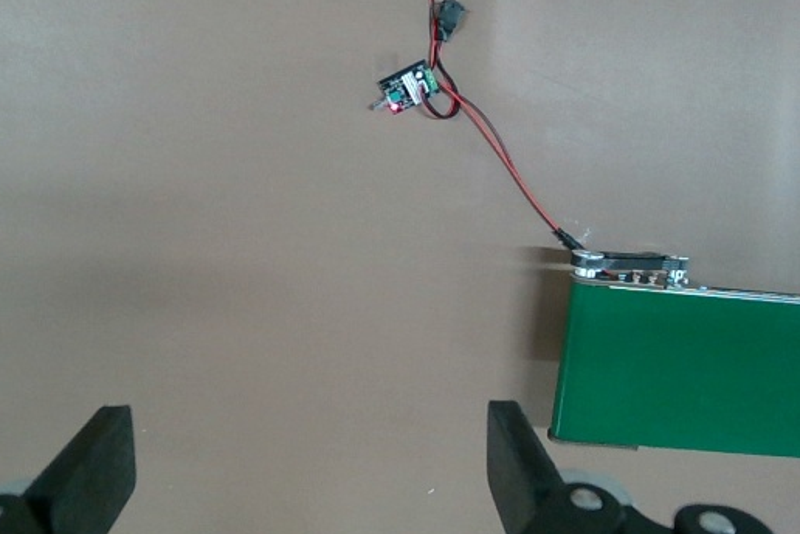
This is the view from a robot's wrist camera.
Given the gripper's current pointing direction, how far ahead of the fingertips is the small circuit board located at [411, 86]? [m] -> 0.419
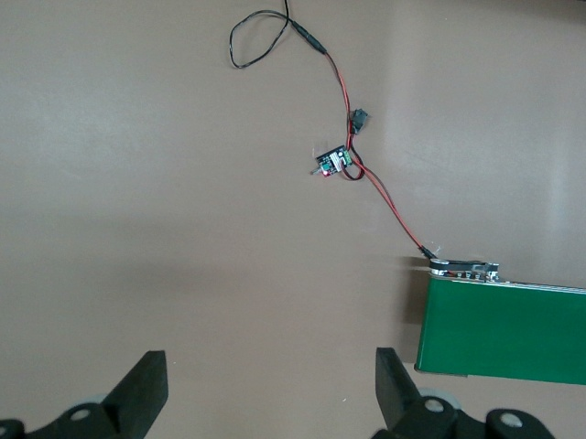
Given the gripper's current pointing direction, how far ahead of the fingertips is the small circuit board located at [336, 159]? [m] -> 0.416
